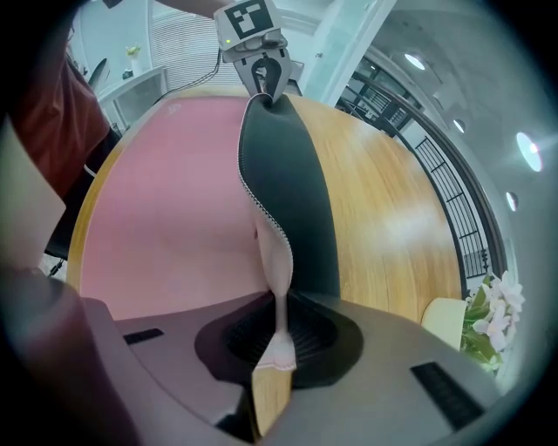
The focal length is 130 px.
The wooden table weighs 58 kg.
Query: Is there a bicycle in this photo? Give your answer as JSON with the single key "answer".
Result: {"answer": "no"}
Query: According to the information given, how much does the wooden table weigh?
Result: The wooden table weighs 58 kg.
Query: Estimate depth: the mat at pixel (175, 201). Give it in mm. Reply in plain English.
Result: By my estimate, the mat at pixel (175, 201) is 139 mm from the camera.
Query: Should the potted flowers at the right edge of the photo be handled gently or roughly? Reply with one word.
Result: Gently
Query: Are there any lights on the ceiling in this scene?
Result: Yes, there are.
